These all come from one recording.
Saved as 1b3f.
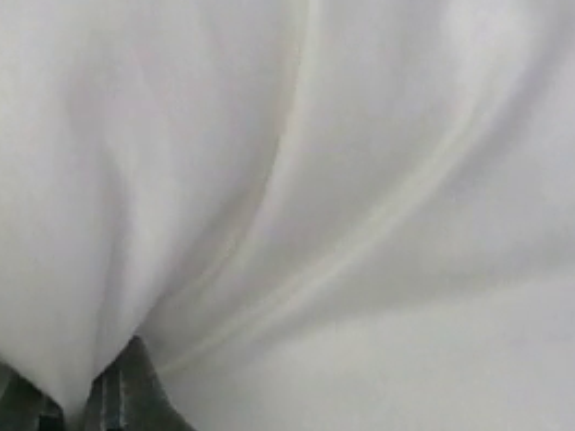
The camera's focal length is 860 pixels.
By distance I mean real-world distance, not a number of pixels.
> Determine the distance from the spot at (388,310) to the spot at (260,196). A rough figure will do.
3 cm.
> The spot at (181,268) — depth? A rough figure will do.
13 cm.
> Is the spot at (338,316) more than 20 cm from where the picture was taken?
No.
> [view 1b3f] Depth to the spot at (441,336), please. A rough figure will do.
16 cm.
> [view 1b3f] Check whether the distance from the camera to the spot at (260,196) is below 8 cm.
No.
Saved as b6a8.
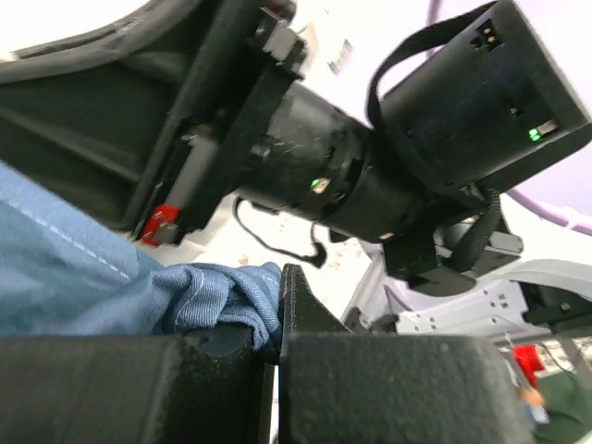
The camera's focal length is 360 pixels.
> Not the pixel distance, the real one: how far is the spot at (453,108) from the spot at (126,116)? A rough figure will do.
12 cm.
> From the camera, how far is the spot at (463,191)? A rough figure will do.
17 cm.
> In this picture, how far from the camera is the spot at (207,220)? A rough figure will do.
14 cm.
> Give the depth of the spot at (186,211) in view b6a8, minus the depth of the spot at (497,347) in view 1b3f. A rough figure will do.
-2 cm.
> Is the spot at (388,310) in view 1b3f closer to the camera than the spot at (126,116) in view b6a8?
No.
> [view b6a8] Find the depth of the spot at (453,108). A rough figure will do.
14 cm.
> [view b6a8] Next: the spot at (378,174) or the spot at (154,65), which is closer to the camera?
The spot at (154,65).
